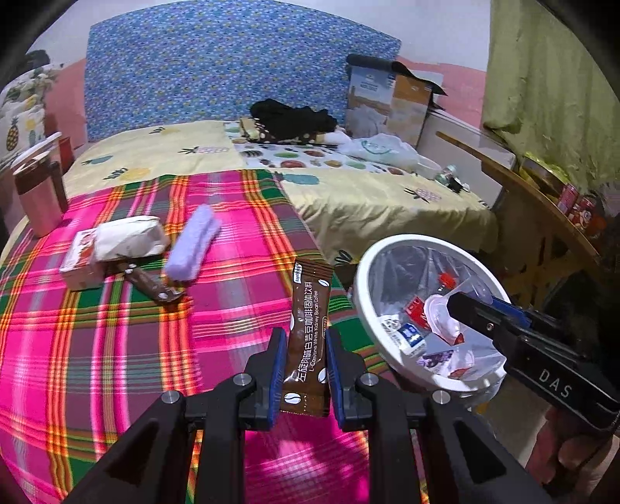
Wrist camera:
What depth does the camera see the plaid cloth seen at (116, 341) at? Approximately 158 mm.
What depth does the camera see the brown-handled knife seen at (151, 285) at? Approximately 196 mm.
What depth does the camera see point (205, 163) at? Approximately 655 mm.
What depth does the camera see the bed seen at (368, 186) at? Approximately 715 mm.
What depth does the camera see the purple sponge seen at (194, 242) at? Approximately 229 mm.
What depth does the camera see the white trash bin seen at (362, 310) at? Approximately 233 mm.
